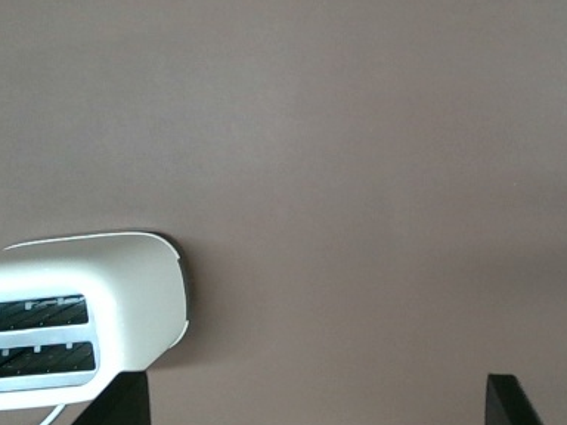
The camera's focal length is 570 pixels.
| spatial distance the cream toaster near (31, 328) to the point at (231, 105) | 11.4 inches |
| estimated 3D distance, the point at (265, 86) to the point at (566, 64) | 12.7 inches |
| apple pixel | not in this picture |
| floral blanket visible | NO |
